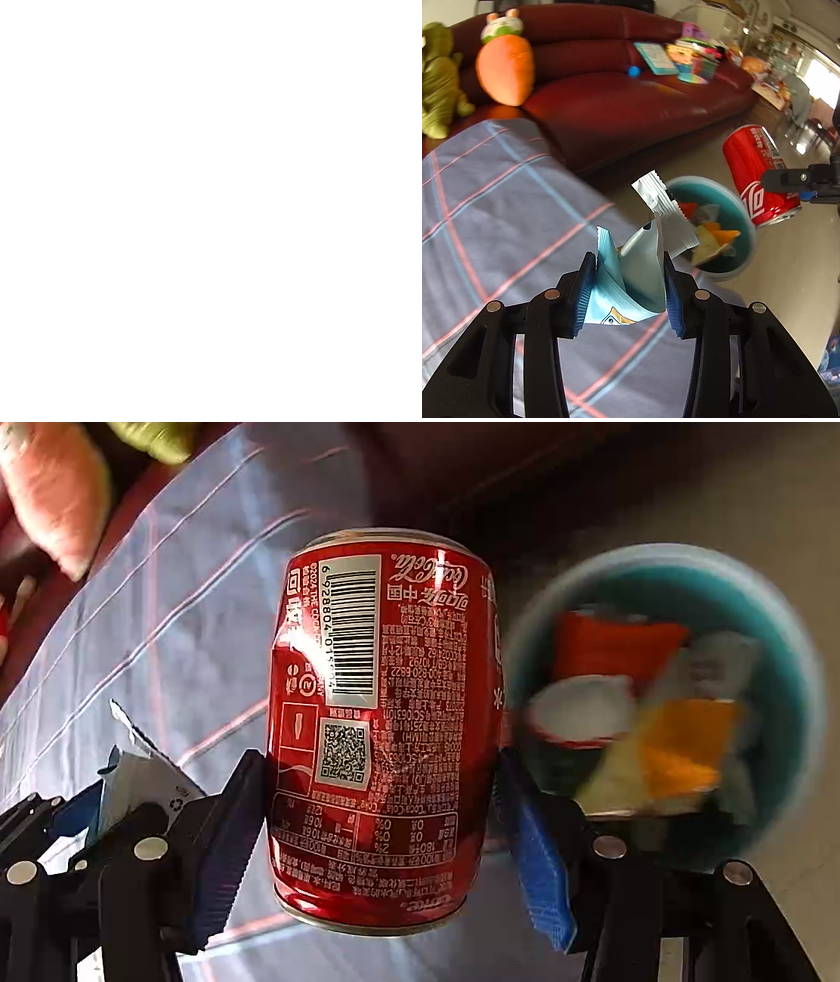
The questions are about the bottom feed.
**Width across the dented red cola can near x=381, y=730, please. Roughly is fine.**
6 cm

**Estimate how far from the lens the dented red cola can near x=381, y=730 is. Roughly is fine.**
10 cm

